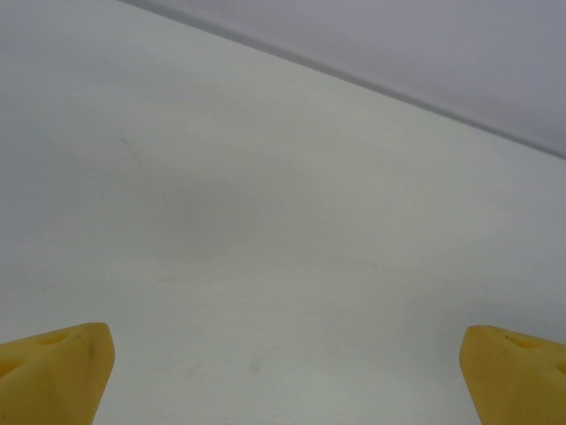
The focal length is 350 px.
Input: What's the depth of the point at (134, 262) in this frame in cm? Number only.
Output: 28.2
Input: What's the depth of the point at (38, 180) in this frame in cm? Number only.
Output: 28.5
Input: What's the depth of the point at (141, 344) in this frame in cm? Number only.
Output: 25.7
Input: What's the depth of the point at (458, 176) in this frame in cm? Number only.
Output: 47.2
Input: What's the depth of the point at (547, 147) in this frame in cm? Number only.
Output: 60.1
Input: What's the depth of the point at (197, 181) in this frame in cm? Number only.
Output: 33.5
